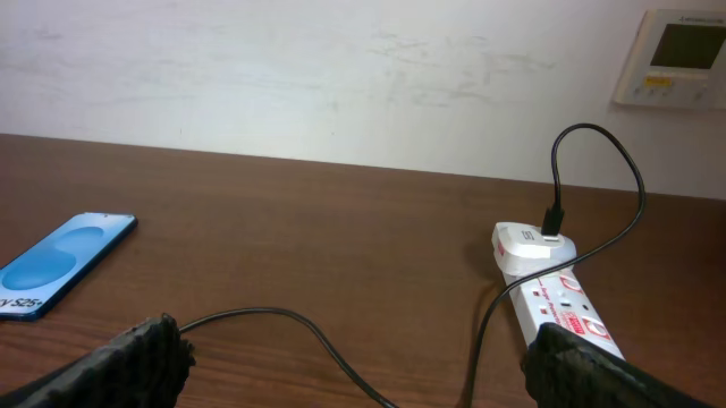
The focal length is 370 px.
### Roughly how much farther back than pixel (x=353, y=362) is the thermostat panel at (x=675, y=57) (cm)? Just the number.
21.6

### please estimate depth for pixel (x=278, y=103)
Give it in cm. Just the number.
60.0

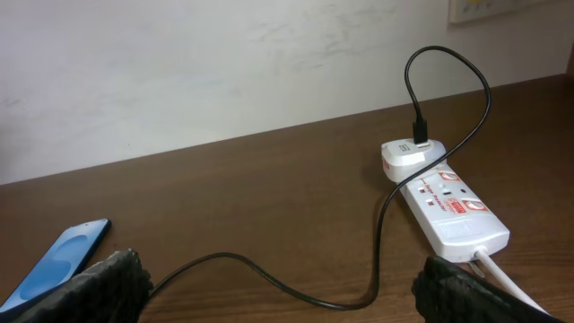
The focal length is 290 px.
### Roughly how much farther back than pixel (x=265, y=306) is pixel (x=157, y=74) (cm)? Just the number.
30.0

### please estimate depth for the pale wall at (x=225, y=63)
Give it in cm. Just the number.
56.7

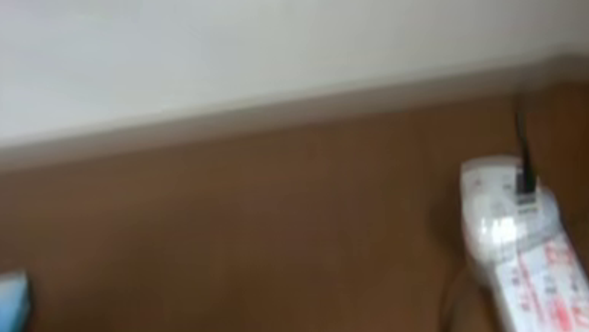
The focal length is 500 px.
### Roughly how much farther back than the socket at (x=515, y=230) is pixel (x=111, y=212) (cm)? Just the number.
17.4

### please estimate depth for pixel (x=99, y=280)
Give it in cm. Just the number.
47.4

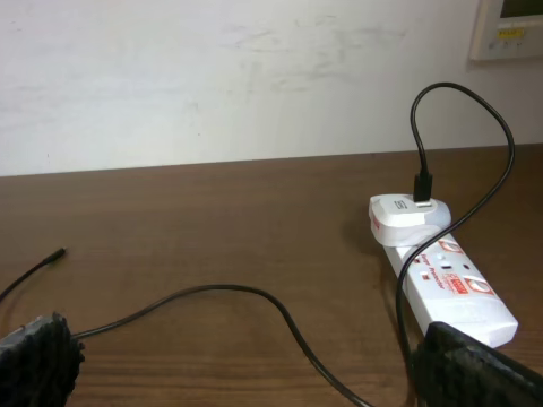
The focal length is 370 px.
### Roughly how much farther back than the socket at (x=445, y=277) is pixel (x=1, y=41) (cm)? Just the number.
19.7

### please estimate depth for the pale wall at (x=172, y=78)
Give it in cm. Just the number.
56.0

